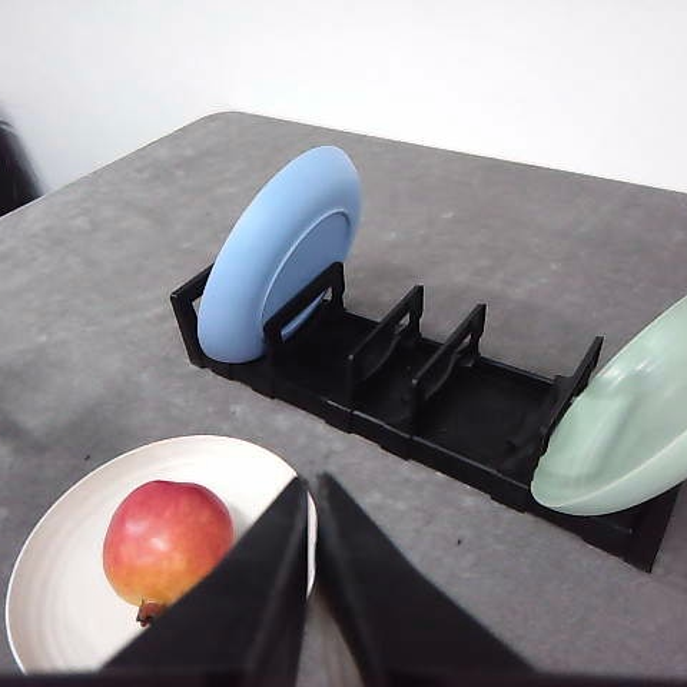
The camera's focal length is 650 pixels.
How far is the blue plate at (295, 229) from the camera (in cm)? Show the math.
Actual size ~ 18.2 cm
Edge pixels: (201, 341), (352, 166)
Size in pixels = sqrt((352 - 201)**2 + (341 - 166)**2) = 231 px
Distance from the camera = focal length * actual size / size in pixels = 650 * 18.2 / 231 = 51.2 cm
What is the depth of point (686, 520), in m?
0.419
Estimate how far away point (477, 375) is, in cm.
53.4
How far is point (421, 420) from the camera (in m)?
0.491
